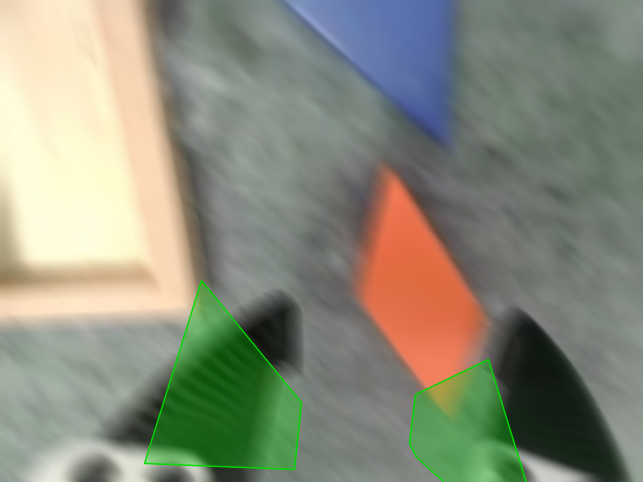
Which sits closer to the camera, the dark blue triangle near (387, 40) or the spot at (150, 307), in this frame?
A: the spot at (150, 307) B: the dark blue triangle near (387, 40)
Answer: B
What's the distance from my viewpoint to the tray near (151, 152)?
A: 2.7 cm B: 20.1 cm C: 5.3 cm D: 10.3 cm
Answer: D
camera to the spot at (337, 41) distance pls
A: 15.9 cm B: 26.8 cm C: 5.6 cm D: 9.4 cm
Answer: D
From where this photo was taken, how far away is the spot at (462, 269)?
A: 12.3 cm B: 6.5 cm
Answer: A
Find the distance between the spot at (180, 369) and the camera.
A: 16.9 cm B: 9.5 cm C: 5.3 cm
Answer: B
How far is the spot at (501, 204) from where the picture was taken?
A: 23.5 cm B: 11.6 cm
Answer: B
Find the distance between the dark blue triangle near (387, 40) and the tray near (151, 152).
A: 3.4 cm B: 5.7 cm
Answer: B
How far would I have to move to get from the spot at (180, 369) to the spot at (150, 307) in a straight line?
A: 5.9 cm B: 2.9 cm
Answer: B
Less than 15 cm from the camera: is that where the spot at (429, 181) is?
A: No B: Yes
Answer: B
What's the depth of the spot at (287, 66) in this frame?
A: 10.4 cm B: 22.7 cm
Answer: A
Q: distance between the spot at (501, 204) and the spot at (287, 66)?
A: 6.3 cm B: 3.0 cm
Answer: A
